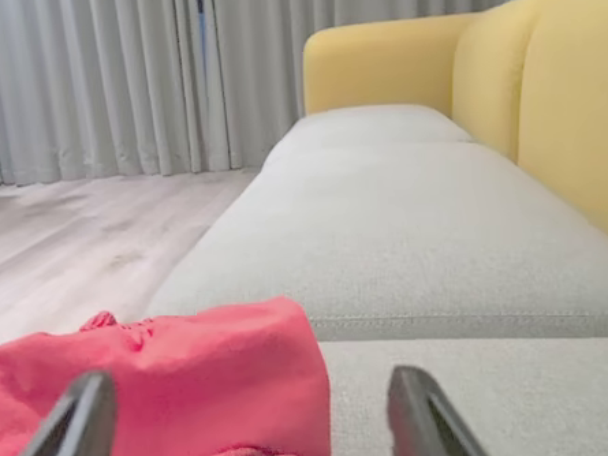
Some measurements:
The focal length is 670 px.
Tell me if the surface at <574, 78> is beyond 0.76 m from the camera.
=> Yes.
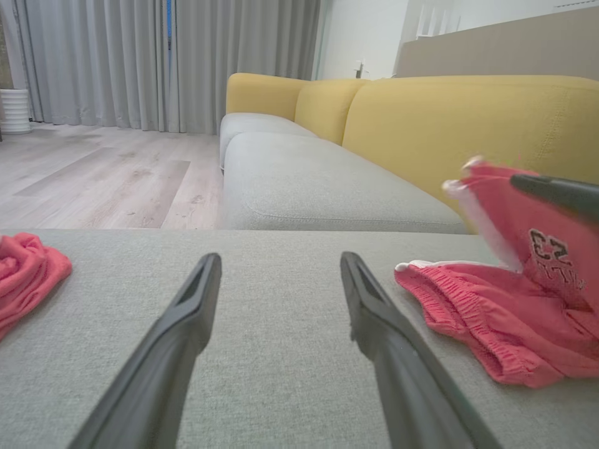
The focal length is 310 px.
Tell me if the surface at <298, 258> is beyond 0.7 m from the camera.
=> No.
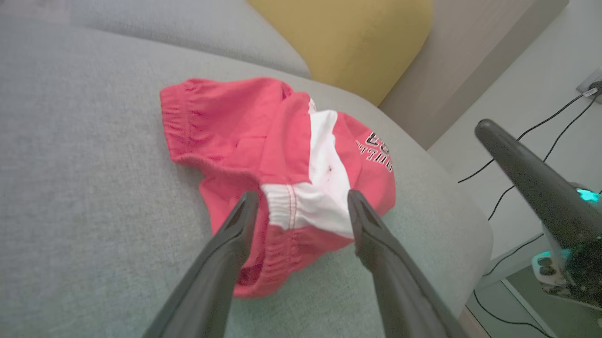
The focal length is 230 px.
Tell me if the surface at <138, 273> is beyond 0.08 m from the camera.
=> Yes.
